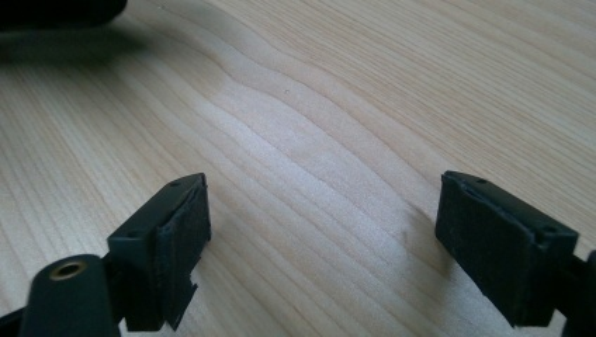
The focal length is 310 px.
How far is the spot at pixel column 170, row 52 from where the picture was taken in mm? Just the number.
Answer:
145
How far is the spot at pixel column 262, row 117 from where the picture was taken in mm? Just the number.
Answer:
126
How far is the spot at pixel column 145, row 169 from where the picture was taken in mm? Just the number.
Answer:
114
How far is the spot at pixel column 503, row 30 from where the picture was taken in mm? Just the number.
Answer:
155
How far is the spot at pixel column 276, row 101 from where the picture was taken in mm? Just the number.
Answer:
131
How far is the spot at pixel column 471, row 218 from where the picture was taken in mm? Just the number.
Answer:
74
Compute the depth of the spot at pixel column 101, row 107 in camera coordinates. Use mm. Just the number.
Answer:
129
